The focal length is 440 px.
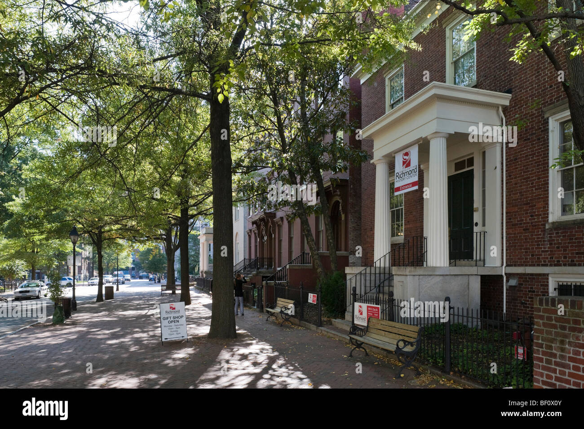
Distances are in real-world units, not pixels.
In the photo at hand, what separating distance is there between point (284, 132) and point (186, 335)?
389 inches

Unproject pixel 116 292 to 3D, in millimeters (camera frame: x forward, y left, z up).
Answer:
(43281, 17162, -7647)

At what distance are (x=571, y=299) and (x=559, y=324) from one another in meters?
0.31

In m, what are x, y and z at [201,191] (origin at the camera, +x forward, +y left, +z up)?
(24.17, 4.95, 1.25)

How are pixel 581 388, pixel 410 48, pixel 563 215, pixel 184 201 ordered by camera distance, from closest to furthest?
1. pixel 581 388
2. pixel 563 215
3. pixel 410 48
4. pixel 184 201

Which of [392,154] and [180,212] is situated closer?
[392,154]

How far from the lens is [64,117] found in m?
13.8

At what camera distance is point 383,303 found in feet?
39.5

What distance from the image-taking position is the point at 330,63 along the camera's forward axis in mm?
15539

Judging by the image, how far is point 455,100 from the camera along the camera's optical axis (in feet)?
36.4

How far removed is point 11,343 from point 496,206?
44.6ft

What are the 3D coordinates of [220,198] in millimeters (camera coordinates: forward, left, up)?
(12445, 2016, 442)

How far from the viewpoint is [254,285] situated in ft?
76.4

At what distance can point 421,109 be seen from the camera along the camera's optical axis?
1166 cm

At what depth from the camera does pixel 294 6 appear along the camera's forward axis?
24.5 feet

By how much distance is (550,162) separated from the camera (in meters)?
9.88

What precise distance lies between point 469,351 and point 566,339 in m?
4.53

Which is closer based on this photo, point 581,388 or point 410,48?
point 581,388

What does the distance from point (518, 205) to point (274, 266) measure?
21108mm

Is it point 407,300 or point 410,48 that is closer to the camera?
point 407,300

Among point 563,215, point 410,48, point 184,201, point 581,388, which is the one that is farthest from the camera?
point 184,201

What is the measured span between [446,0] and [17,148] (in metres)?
39.5

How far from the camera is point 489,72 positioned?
468 inches
